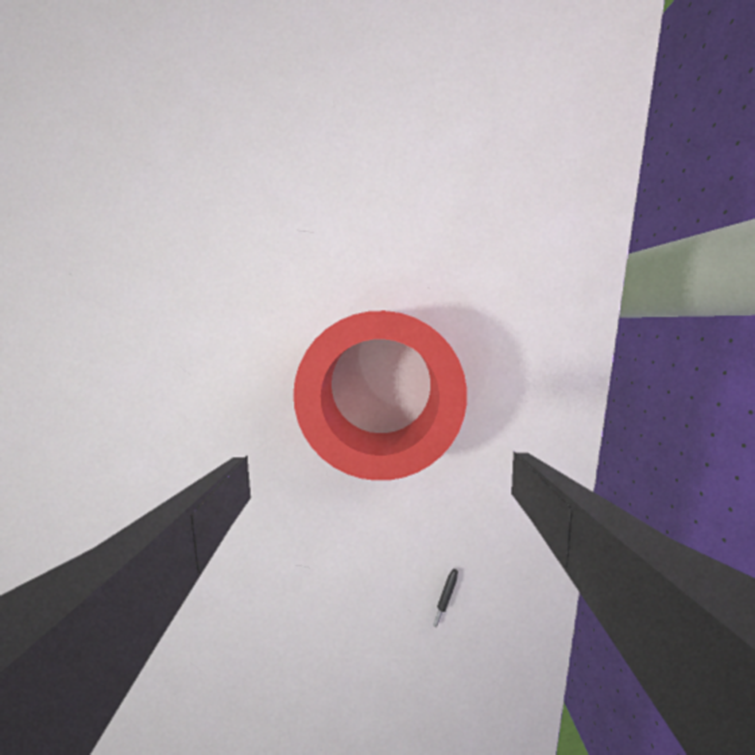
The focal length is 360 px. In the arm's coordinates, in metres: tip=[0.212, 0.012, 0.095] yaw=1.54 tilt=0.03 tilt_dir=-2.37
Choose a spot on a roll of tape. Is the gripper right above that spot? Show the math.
Roll of tape: pixel (379, 446)
Going straight down, the gripper lands at: (383, 395)
Error right in the image: about -0.002 m
Error up in the image: about -0.030 m
Image right, in the arm's axes = (cos(yaw), sin(yaw)) = (cos(1.54), sin(1.54)) = (0.031, 1.000)
Image up, in the arm's axes = (-sin(yaw), cos(yaw)) = (-1.000, 0.031)
Move = error right * image right + error up * image up = -0.002 * (0.031, 1.000) + (-0.030) * (-1.000, 0.031) = (0.030, -0.003) m
Goal = tip + move = (0.212, 0.012) + (0.030, -0.003) = (0.242, 0.009) m
Length of the move = sqrt(0.030^2 + (-0.003)^2) = 0.030 m
Lined up (within 0.02 m)? 0.030 >= 0.02, so no
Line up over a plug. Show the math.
Plug: pixel (446, 595)
Going straight down, the gripper lands at: (383, 395)
Error right in the image: about 0.050 m
Error up in the image: about -0.167 m
Image right, in the arm's axes = (cos(yaw), sin(yaw)) = (cos(1.54), sin(1.54)) = (0.031, 1.000)
Image up, in the arm's axes = (-sin(yaw), cos(yaw)) = (-1.000, 0.031)
Move = error right * image right + error up * image up = 0.050 * (0.031, 1.000) + (-0.167) * (-1.000, 0.031) = (0.169, 0.045) m
Goal = tip + move = (0.212, 0.012) + (0.169, 0.045) = (0.381, 0.057) m
Length of the move = sqrt(0.169^2 + 0.045^2) = 0.175 m
Lined up already (within 0.02 m)? 0.175 >= 0.02, so no
